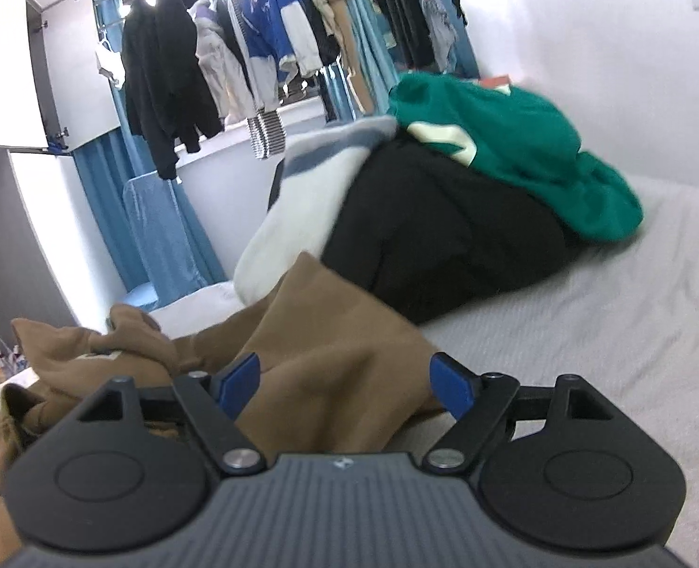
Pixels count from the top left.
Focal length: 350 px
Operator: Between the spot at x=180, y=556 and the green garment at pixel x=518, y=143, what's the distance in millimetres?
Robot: 412
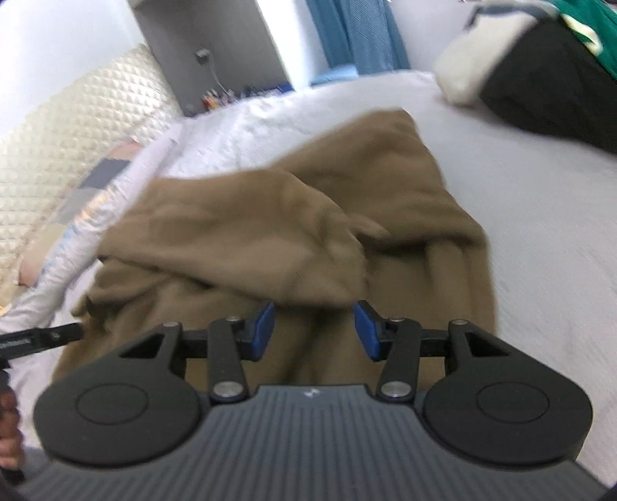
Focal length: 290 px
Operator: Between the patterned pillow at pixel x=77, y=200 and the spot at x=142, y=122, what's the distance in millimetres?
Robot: 553
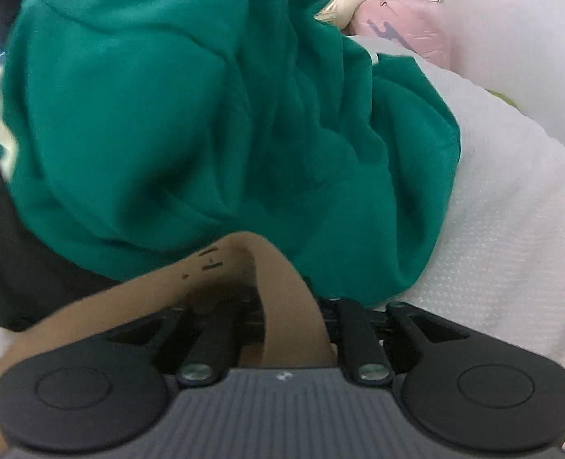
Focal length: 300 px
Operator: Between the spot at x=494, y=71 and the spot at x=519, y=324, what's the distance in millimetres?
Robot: 1476
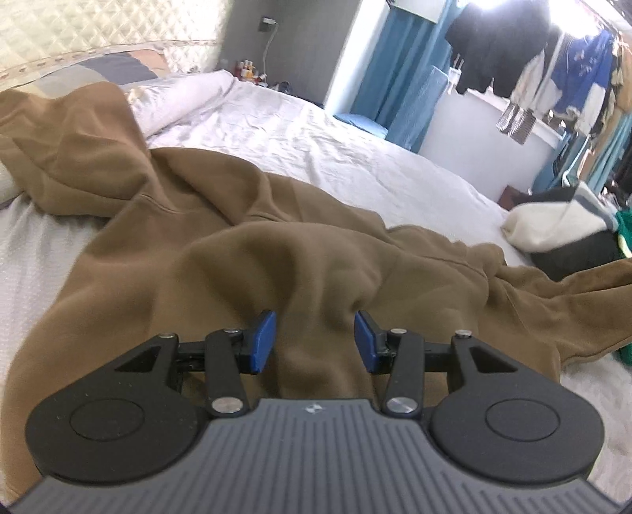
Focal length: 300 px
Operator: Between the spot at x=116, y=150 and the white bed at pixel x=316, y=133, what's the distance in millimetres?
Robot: 563
